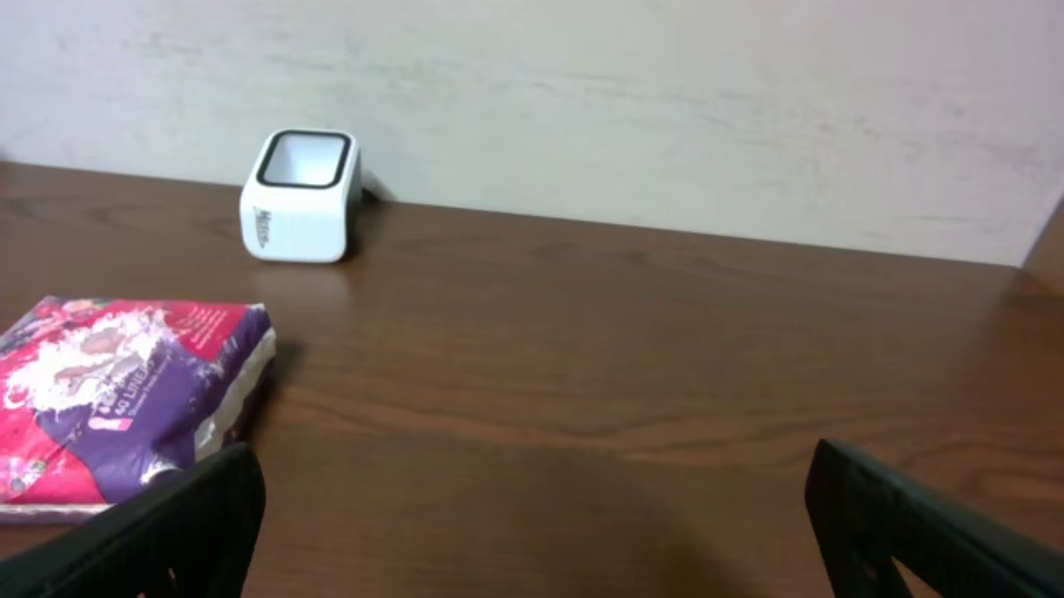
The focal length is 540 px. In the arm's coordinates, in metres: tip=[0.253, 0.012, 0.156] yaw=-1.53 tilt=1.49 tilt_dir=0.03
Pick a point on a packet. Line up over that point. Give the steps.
Packet: pixel (115, 391)
Spot straight below the gripper: below the image
Gap right in the image ≈ -0.183 m
Gap up in the image ≈ 0.125 m
Image right, in the arm's axes = (cos(yaw), sin(yaw)) = (cos(-1.53), sin(-1.53)) = (0.041, -0.999)
Image up, in the arm's axes = (-sin(yaw), cos(yaw)) = (0.999, 0.041)
Move = gap right × image right + gap up × image up = -0.183 × (0.041, -0.999) + 0.125 × (0.999, 0.041) = (0.117, 0.188) m
Goal = tip + move = (0.253, 0.012) + (0.117, 0.188) = (0.370, 0.200) m
Distance to move = √(0.117² + 0.188²) = 0.221 m
Already lined up (within 0.02 m)? 0.221 ≥ 0.02, so no
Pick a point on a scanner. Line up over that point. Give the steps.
Scanner: pixel (300, 196)
Spot straight below the gripper: below the image
Gap right in the image ≈ -0.186 m
Gap up in the image ≈ 0.365 m
Image right, in the arm's axes = (cos(yaw), sin(yaw)) = (cos(-1.53), sin(-1.53)) = (0.041, -0.999)
Image up, in the arm's axes = (-sin(yaw), cos(yaw)) = (0.999, 0.041)
Move = gap right × image right + gap up × image up = -0.186 × (0.041, -0.999) + 0.365 × (0.999, 0.041) = (0.357, 0.201) m
Goal = tip + move = (0.253, 0.012) + (0.357, 0.201) = (0.610, 0.213) m
Distance to move = √(0.357² + 0.201²) = 0.410 m
Already lined up (within 0.02 m)? 0.410 ≥ 0.02, so no
